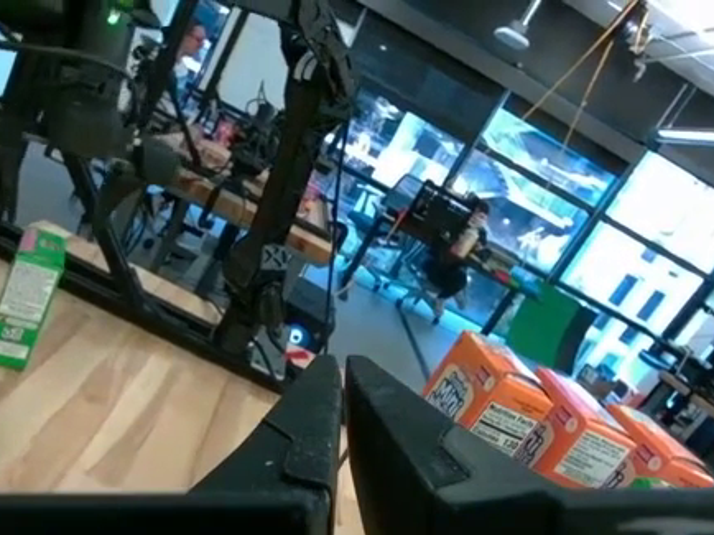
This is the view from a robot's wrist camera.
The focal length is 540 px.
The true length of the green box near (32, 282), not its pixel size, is 0.137 m.
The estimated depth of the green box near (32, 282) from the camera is 0.490 m.
